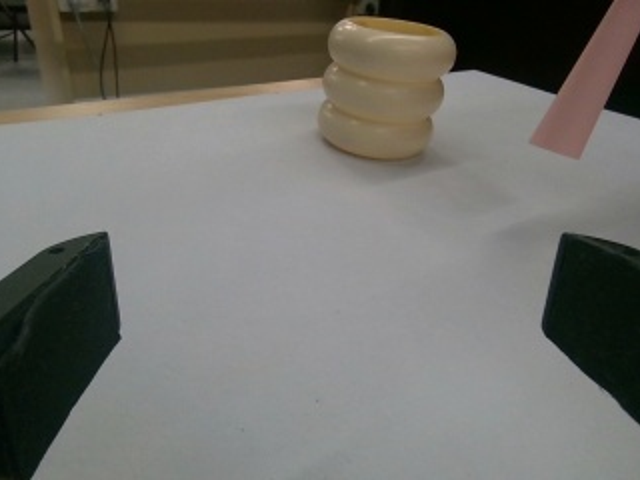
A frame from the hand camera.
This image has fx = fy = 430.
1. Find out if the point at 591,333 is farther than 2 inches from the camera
yes
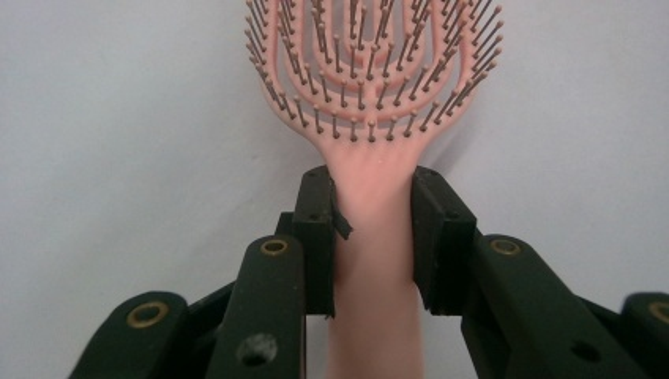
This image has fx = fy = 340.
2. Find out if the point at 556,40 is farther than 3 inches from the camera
yes
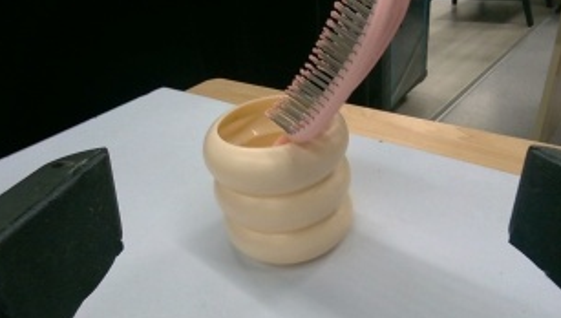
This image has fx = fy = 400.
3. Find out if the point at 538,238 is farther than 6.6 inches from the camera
no
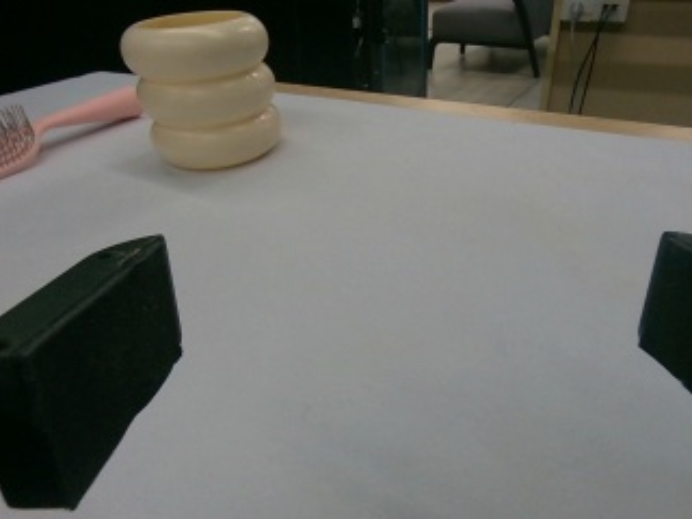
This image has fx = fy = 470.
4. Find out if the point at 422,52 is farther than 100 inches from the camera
no
